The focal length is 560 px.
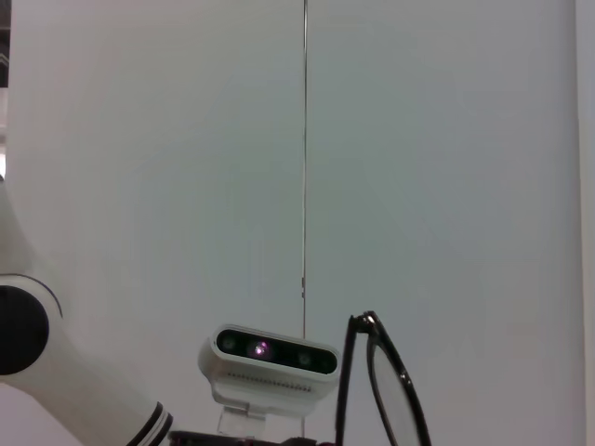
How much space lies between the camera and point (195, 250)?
75.0 cm

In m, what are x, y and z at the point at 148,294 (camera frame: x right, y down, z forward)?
(-0.204, 0.091, 0.742)

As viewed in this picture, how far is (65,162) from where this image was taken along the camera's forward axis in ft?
2.454

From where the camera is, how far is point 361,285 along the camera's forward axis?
75.6 cm

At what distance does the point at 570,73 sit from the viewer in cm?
77.9

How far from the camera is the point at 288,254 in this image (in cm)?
75.6

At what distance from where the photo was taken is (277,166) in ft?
2.498

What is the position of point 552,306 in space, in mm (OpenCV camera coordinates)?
(329, 108, 752)

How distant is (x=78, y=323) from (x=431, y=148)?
522 millimetres

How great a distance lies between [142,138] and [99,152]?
0.058 meters

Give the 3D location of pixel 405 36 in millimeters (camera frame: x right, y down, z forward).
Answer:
(140, -259, 779)

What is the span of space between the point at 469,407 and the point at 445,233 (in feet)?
0.758

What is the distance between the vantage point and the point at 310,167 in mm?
762

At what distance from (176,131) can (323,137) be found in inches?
7.80

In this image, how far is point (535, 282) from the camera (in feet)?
2.483

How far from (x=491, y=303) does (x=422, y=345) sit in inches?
4.24

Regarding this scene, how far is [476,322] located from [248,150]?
38.3cm

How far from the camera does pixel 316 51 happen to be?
77.3 centimetres
